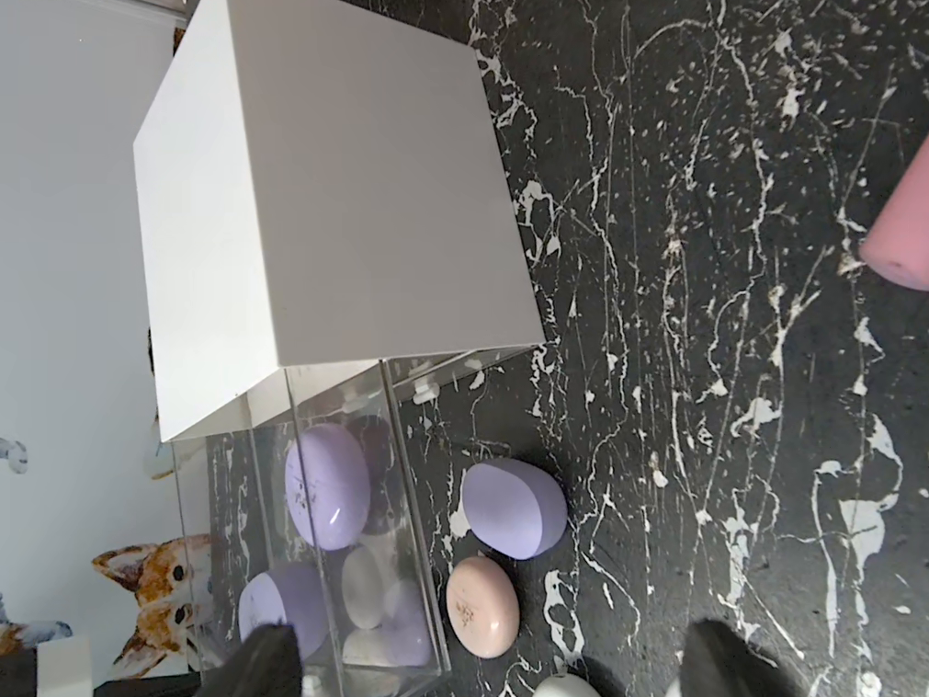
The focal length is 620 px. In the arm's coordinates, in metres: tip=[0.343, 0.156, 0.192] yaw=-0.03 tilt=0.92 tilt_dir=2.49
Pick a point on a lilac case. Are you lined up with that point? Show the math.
Lilac case: at (515, 506)
Going straight down, the gripper lands at: (867, 466)
Gap right in the picture ≈ -0.150 m
Gap up in the picture ≈ -0.041 m
Picture right, in the arm's axes = (cos(yaw), sin(yaw)) = (cos(-0.03), sin(-0.03)) = (1.000, -0.030)
Picture up, in the arm's axes = (-sin(yaw), cos(yaw)) = (0.030, 1.000)
Move = gap right * picture right + gap up * picture up = -0.150 * (1.000, -0.030) + (-0.041) * (0.030, 1.000) = (-0.151, -0.037) m
Target = tip + move = (0.343, 0.156) + (-0.151, -0.037) = (0.192, 0.119) m
Length of the move = sqrt((-0.151)^2 + (-0.037)^2) = 0.155 m
Lined up (within 0.02 m)? 0.155 >= 0.02, so no
